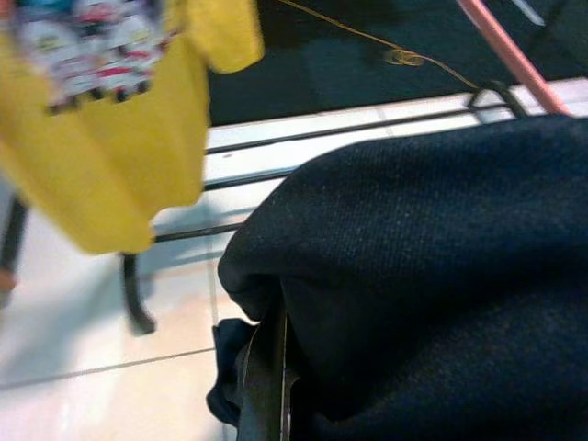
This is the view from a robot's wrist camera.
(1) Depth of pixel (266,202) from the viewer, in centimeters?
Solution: 7.3
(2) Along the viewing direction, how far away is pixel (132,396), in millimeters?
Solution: 722
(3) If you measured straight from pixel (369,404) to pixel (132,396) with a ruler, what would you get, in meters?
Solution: 0.803
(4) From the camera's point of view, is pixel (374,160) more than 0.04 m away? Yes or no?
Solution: yes
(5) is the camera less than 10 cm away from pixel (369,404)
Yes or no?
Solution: yes
